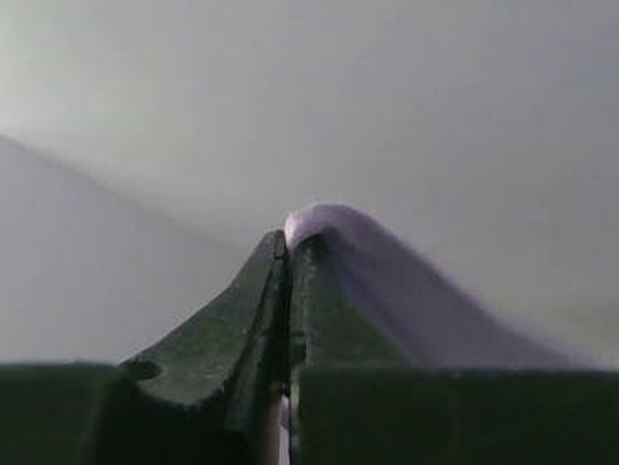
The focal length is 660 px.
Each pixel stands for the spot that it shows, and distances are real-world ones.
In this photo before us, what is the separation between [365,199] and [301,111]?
155 mm

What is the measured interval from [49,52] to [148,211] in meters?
0.370

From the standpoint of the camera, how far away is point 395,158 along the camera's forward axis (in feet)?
2.049

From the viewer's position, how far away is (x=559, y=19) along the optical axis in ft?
1.300

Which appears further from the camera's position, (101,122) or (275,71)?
(101,122)

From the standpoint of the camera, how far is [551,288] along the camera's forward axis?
74.7 cm

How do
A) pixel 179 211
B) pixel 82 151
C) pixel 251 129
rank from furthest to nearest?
pixel 179 211 > pixel 82 151 > pixel 251 129

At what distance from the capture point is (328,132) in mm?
633

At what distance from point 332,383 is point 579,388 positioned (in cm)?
1.3

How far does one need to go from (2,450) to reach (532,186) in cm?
58.8

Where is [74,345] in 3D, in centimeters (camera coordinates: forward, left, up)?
(97.1, 33.9, -16.1)

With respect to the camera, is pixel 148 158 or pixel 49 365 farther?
pixel 148 158

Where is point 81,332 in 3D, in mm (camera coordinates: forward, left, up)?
(977, 331, -143)

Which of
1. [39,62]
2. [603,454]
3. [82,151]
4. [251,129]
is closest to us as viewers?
[603,454]

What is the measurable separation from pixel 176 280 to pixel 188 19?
0.559 meters

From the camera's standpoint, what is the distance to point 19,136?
97.5 centimetres

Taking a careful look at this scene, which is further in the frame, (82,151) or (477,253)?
(82,151)

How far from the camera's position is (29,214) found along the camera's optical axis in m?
0.971

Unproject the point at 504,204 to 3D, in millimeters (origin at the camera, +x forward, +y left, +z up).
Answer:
(625, -186, 27)

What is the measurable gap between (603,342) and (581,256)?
0.226 metres

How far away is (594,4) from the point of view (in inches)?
14.77

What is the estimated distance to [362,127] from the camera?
60.0 centimetres

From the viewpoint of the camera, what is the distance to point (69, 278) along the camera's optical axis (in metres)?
0.981
